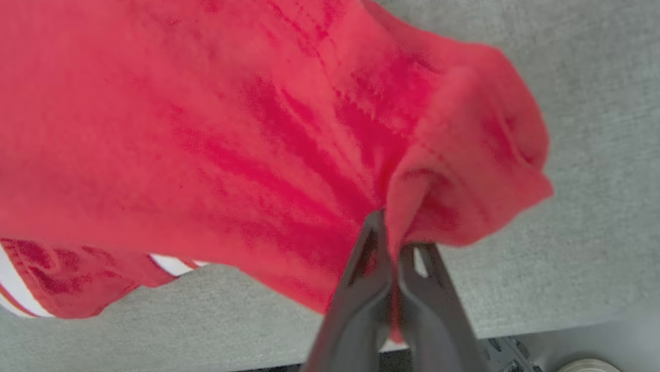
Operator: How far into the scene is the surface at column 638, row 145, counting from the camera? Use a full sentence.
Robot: The distance from the camera to the surface at column 638, row 145 is 125mm.
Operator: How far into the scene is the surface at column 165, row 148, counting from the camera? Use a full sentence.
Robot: The distance from the camera to the surface at column 165, row 148 is 162mm.
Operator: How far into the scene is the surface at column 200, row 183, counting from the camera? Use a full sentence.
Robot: The distance from the camera to the surface at column 200, row 183 is 158mm.
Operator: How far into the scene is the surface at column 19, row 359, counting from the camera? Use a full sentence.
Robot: The distance from the camera to the surface at column 19, row 359 is 244mm.
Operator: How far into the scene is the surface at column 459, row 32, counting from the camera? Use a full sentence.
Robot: The distance from the camera to the surface at column 459, row 32 is 136mm.
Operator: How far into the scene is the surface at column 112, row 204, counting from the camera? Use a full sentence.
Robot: The distance from the camera to the surface at column 112, row 204 is 175mm.
